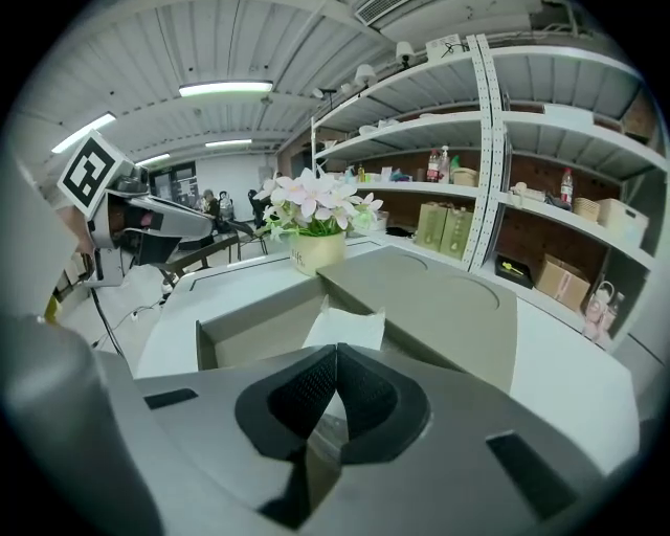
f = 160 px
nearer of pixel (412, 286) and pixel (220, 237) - Pixel (412, 286).
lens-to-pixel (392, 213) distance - 72.5 inches.
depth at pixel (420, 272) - 8.3 inches.
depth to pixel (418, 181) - 36.3 inches.
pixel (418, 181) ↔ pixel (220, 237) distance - 62.2 inches.
